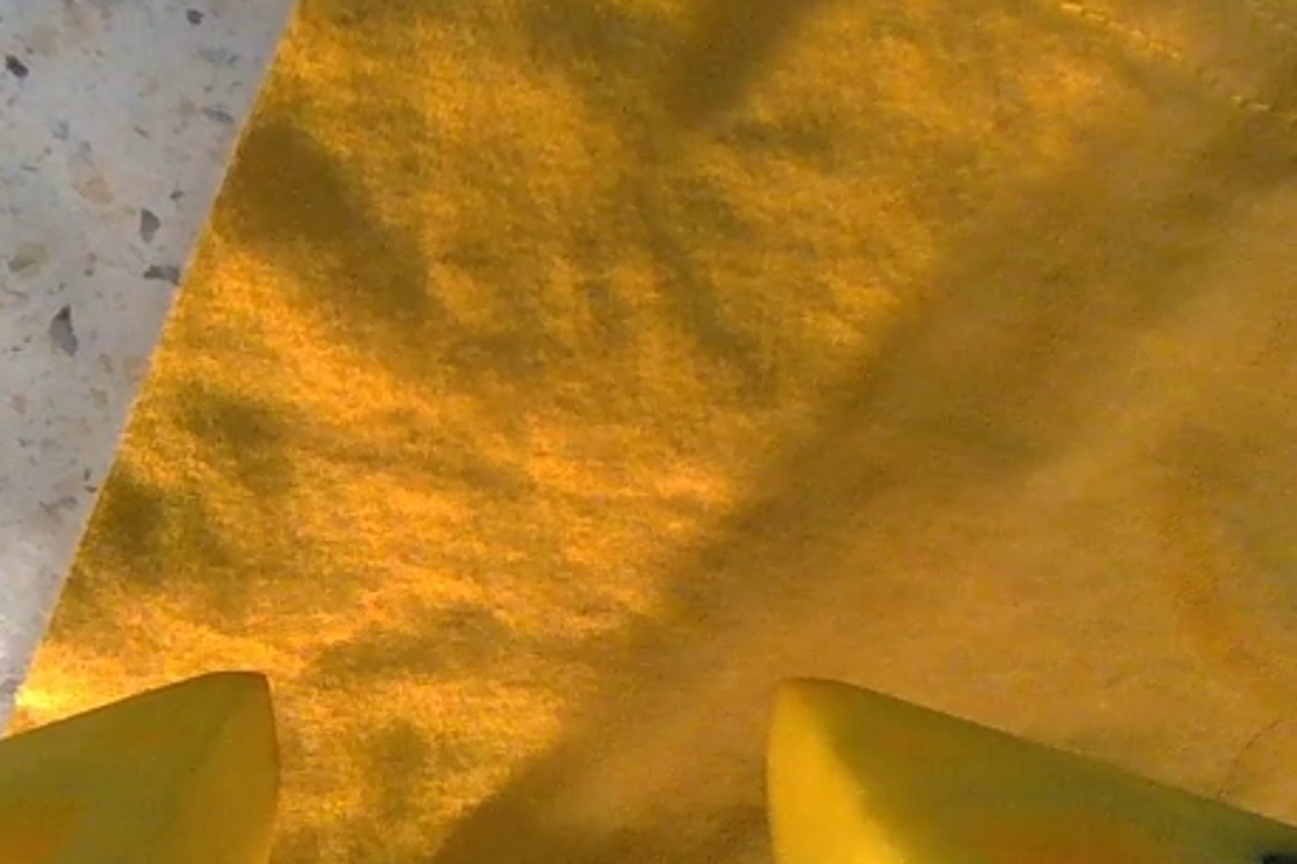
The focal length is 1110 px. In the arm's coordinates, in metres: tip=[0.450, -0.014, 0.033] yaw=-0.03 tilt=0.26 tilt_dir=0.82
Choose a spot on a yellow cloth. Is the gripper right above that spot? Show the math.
Yellow cloth: pixel (816, 213)
Spot straight below the gripper: (487, 622)
Offset right in the picture ~ 0.031 m
Offset up in the picture ~ 0.040 m
Picture right, in the arm's axes = (cos(yaw), sin(yaw)) = (cos(-0.03), sin(-0.03)) = (1.000, -0.030)
Picture up, in the arm's axes = (-sin(yaw), cos(yaw)) = (0.030, 1.000)
Move = offset right * picture right + offset up * picture up = 0.031 * (1.000, -0.030) + 0.040 * (0.030, 1.000) = (0.032, 0.039) m
Target = tip + move = (0.450, -0.014) + (0.032, 0.039) = (0.482, 0.025) m
Distance to move = sqrt(0.032**2 + 0.039**2) = 0.050 m
Lined up (within 0.02 m)? 0.050 >= 0.02, so no
